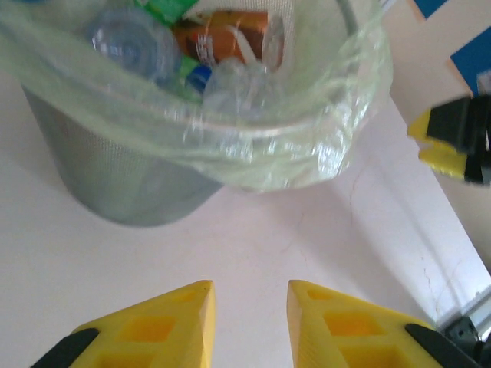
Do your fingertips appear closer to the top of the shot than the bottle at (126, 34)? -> No.
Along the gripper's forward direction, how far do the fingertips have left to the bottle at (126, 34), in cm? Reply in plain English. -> Along where the gripper points, the separation between its tips and the bottle at (126, 34) is 13.0 centimetres.
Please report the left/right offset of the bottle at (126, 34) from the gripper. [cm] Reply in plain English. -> The horizontal offset in the image from the tool tip to the bottle at (126, 34) is 7.4 centimetres left.
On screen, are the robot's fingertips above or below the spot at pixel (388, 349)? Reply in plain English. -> In the photo, the robot's fingertips are above the spot at pixel (388, 349).
